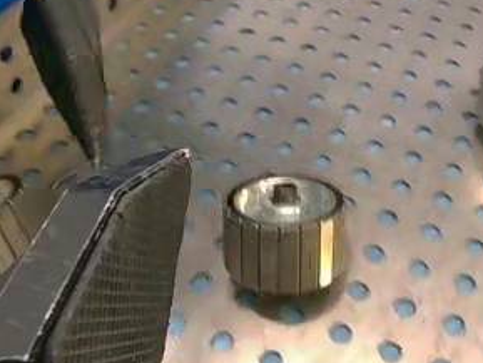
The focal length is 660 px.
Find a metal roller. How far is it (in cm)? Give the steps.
Location: (286, 243)
Endpoints: (224, 235), (345, 235)
Size in the image = 345 − 224 = 121 px
Actual size ≈ 3.6 cm
Depth = focal length × actual size ÷ size in the image = 660 × 3.6 ÷ 121 = 19.6 cm
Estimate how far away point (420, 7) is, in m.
0.32
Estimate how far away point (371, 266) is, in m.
0.21
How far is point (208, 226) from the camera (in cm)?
21.9
